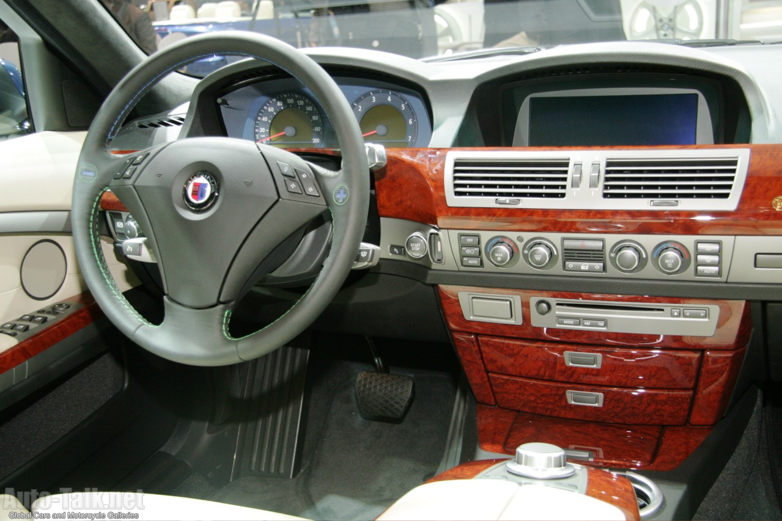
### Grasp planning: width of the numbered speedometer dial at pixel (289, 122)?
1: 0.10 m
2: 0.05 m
1

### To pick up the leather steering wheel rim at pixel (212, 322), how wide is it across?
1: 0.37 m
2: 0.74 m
1

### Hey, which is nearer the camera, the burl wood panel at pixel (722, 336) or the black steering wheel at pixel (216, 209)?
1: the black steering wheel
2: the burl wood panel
1

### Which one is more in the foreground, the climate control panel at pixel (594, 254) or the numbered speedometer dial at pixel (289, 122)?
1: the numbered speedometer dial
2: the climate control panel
2

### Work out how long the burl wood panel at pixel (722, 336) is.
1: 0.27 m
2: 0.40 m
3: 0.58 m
2

